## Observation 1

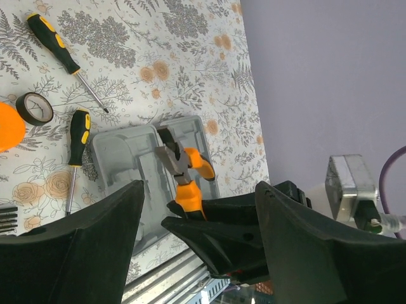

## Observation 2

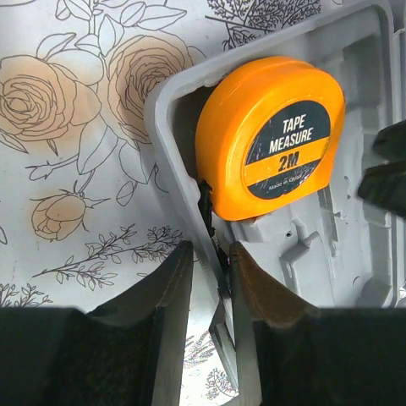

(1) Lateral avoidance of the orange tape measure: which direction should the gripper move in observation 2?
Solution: Left.
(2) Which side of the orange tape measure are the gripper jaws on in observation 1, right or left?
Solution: Right.
